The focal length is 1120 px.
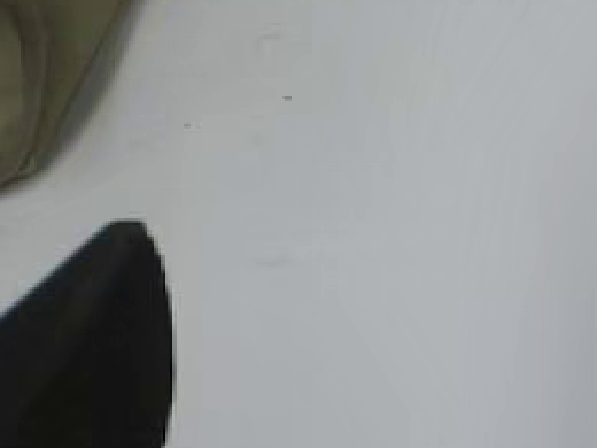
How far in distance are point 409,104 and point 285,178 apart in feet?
0.170

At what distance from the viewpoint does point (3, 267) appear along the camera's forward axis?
425 mm

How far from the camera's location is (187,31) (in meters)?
0.454

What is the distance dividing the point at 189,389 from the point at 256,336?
0.085 ft

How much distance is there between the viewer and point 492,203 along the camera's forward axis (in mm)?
381

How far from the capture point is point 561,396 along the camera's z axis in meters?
0.346

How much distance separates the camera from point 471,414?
351mm

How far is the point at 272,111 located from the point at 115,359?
12.62 inches

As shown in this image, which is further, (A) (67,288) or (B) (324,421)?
(B) (324,421)

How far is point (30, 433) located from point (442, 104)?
1.069 feet

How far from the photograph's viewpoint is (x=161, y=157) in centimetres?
42.9

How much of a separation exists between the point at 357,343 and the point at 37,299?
272 mm

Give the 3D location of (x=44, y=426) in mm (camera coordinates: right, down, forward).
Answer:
(-19, 15, 95)

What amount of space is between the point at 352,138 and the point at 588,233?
0.094 m

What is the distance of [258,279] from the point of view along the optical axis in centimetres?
39.4

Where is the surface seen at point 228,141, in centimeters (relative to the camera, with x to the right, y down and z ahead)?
(-2.6, -3.1, 42.4)

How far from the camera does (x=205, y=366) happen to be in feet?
1.259

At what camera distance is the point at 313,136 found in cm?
41.4

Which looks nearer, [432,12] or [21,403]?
[21,403]

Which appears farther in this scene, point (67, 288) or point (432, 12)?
point (432, 12)

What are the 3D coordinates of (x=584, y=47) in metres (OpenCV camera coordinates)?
(0.104, -0.064, 0.400)
